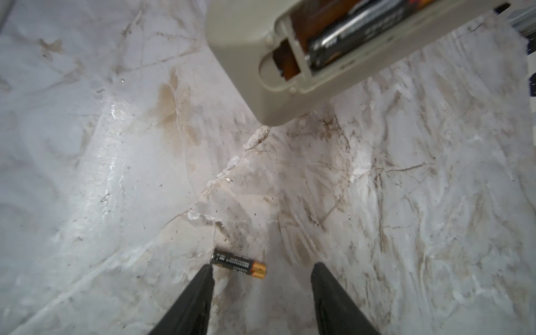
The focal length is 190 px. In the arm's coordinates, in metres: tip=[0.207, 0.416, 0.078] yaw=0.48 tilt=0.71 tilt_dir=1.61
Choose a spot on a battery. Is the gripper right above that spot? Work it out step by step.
Battery: at (241, 264)
Where the gripper would land: (235, 246)
Gap right in the image ≈ 0.002 m
Gap up in the image ≈ -0.011 m
Image right, in the arm's axes = (cos(yaw), sin(yaw)) = (cos(0.48), sin(0.48)) = (0.887, 0.462)
Image up, in the arm's axes = (-sin(yaw), cos(yaw)) = (-0.462, 0.887)
Move = gap right × image right + gap up × image up = 0.002 × (0.887, 0.462) + (-0.011) × (-0.462, 0.887) = (0.007, -0.009) m
New position = tip + move = (0.207, 0.416) + (0.007, -0.009) = (0.214, 0.407) m
Length of the move = √(0.007² + (-0.009)²) = 0.011 m
Lined up (within 0.02 m)? 0.011 < 0.02, so yes
